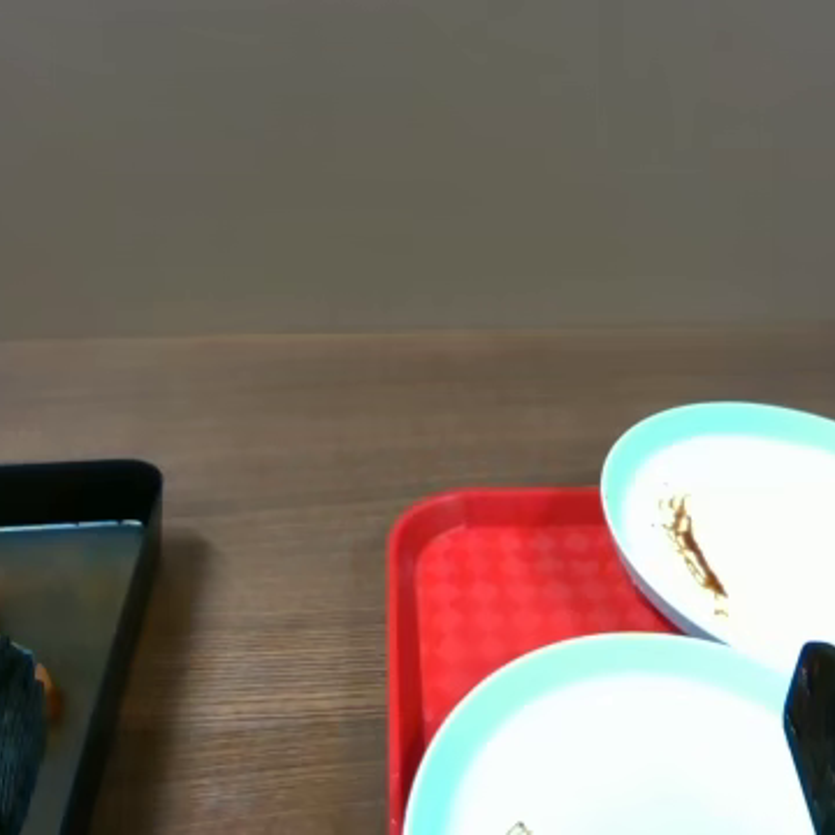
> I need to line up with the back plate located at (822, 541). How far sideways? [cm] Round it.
To be in line with the back plate located at (822, 541), the fingertips should slide 20 centimeters right.
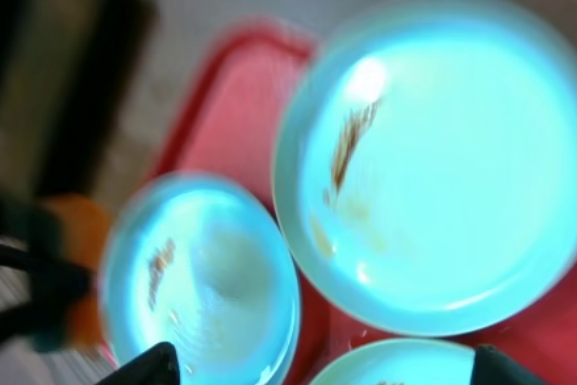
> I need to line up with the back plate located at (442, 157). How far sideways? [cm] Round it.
To be in line with the back plate located at (442, 157), the fingertips should slide 7 centimeters right.
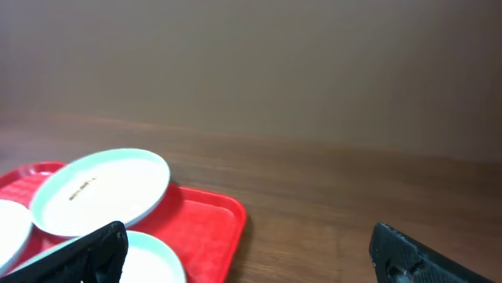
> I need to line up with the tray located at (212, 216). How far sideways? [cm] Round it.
To be in line with the tray located at (212, 216), the fingertips should slide 5 centimeters left.
